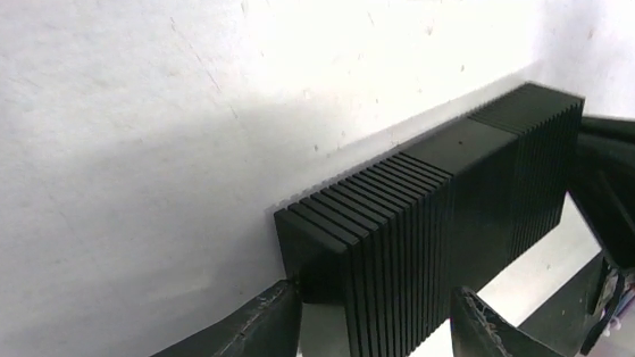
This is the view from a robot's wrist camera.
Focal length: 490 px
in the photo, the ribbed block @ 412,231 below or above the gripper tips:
Above
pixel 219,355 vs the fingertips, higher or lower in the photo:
Lower
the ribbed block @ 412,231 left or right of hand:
Right
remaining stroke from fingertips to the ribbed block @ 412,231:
1.5 cm
